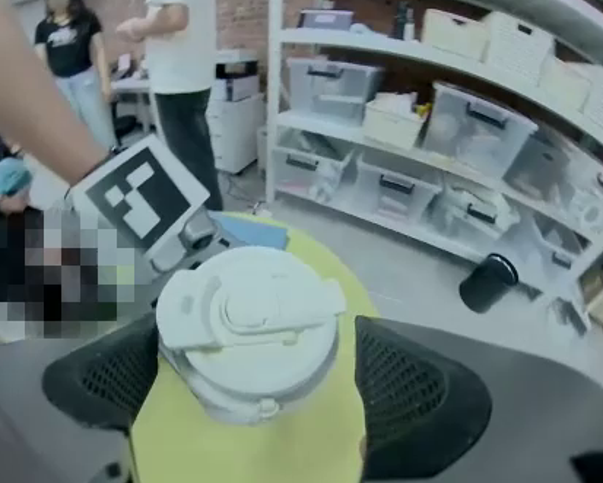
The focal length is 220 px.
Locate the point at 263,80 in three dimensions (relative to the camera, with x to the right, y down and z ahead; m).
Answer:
(-0.251, -1.237, 1.424)

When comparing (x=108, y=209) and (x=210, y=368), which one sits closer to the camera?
(x=210, y=368)

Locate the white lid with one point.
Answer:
[250,311]

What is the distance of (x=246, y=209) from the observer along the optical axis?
141.8 centimetres

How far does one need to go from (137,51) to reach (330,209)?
286.2cm

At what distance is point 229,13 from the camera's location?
113.6 centimetres

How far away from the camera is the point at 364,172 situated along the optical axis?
107.8cm

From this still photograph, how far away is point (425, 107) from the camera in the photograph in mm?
911

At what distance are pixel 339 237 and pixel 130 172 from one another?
49.96 inches

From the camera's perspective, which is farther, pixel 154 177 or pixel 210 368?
pixel 154 177

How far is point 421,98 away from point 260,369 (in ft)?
5.339

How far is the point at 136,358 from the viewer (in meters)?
0.065

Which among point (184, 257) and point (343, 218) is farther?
point (343, 218)

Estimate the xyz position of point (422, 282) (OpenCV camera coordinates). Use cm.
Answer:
(66.5, 23.1, 118.6)

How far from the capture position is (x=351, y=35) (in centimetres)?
67.8

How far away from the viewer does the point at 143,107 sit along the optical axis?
6.642ft

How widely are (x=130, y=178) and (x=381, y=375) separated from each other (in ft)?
0.557

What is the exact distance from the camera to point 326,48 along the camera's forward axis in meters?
1.113
